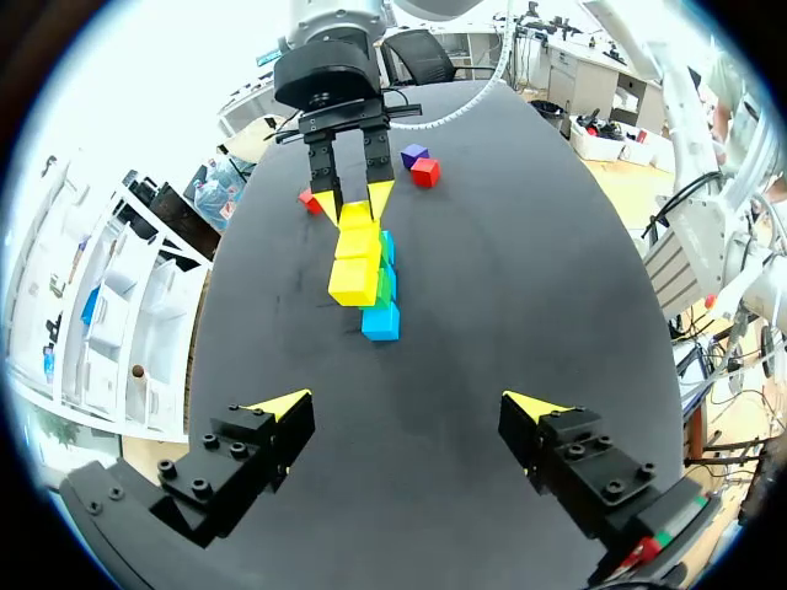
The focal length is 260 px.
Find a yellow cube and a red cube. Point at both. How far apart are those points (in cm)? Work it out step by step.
Yellow cube: at (353, 275), depth ~ 19.9 cm
Red cube: at (424, 171), depth ~ 32.2 cm
Difference across the image ~ 17.1 cm
Depth difference = 32.2 - 19.9 = 12.3 cm
Distance = sqrt(difference across the image**2 + depth difference**2) = sqrt(17.1**2 + 12.3**2) = 21.1 cm
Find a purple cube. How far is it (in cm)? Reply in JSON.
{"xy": [413, 150], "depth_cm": 34.6}
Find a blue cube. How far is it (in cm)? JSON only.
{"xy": [381, 322], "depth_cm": 24.1}
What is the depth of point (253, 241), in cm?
38.2
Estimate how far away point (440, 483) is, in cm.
19.5
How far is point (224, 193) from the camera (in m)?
1.566
